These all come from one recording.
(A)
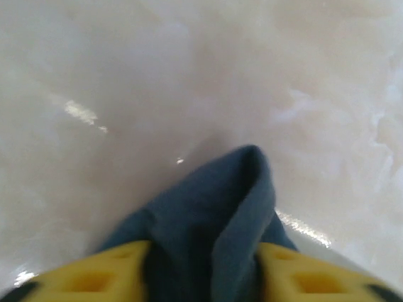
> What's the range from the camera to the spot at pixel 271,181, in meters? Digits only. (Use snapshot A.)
0.100
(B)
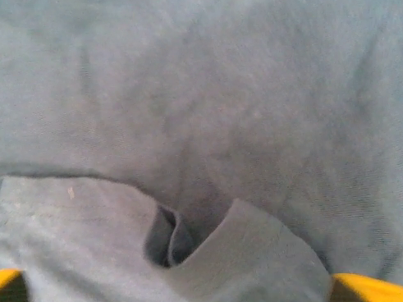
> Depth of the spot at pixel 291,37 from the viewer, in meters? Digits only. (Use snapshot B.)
0.112
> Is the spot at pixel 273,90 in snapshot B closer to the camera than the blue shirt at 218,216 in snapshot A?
nope
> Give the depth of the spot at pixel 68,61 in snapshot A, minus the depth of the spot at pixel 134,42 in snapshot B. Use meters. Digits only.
-0.040
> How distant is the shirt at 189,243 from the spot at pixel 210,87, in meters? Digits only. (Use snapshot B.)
0.061
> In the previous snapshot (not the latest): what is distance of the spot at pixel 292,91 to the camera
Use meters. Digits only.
0.102
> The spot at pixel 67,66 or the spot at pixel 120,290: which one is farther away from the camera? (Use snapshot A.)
spot at pixel 67,66
